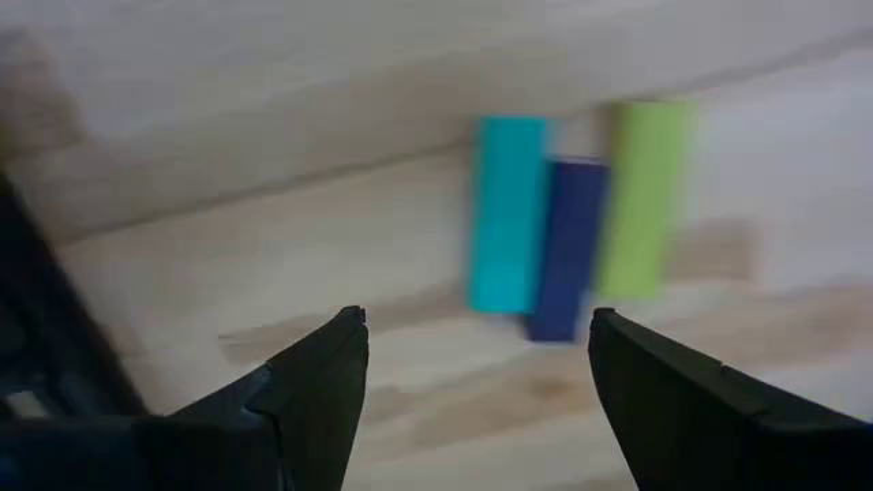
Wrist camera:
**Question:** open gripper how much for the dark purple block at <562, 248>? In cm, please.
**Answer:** Probably around 2.1 cm.

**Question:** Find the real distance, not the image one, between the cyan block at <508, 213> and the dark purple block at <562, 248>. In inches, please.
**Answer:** Roughly 1.0 in.

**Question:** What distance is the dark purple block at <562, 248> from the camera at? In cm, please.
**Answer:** Looks like 17.0 cm.

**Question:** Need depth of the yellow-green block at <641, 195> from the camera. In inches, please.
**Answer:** Roughly 6.5 in.

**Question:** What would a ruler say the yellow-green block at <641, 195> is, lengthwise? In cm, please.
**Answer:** around 7.6 cm

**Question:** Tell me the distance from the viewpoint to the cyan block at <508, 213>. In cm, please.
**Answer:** I'd estimate 16.4 cm.

